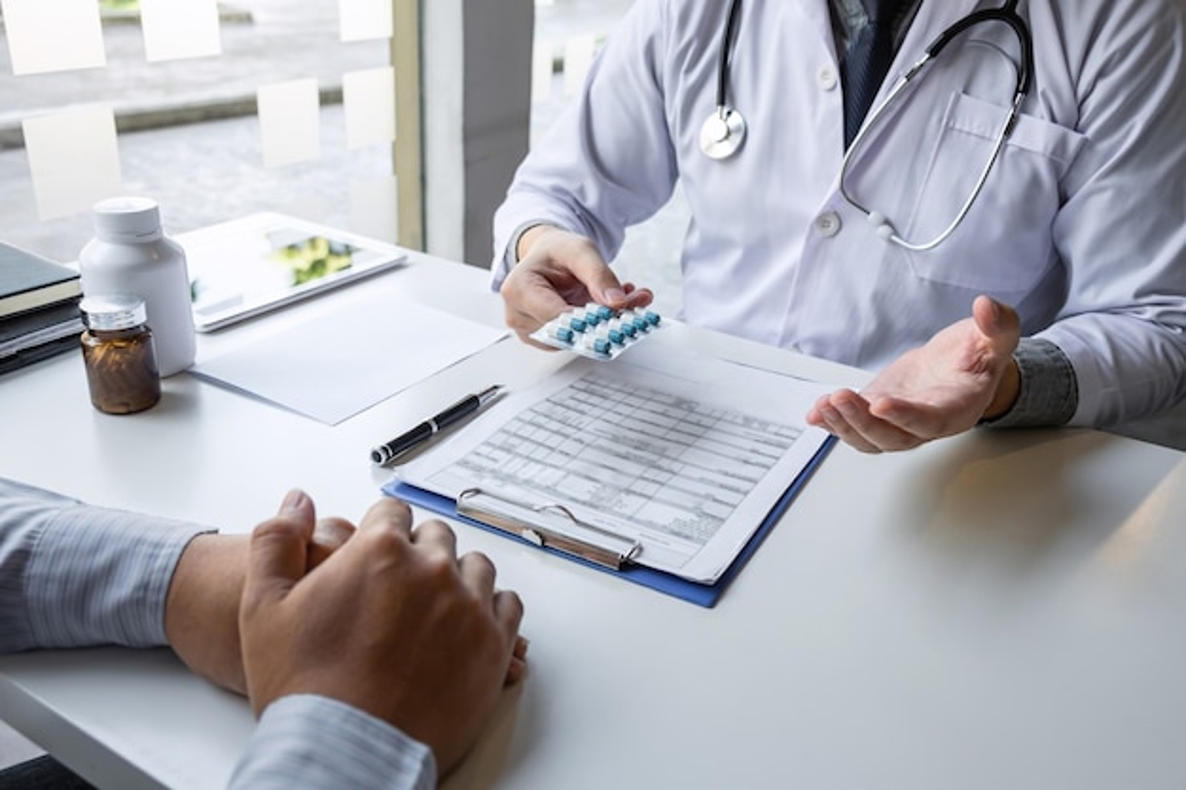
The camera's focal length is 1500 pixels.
how long is the paper document at 639,457
Tell me briefly. 28.0 centimetres.
Okay, and how long is the white pill bottle at 143,273? Tell me briefly. close to 12.7 centimetres
I'd like to know the width of the white pill bottle at 143,273. Tell me briefly. Close to 7.5 centimetres.
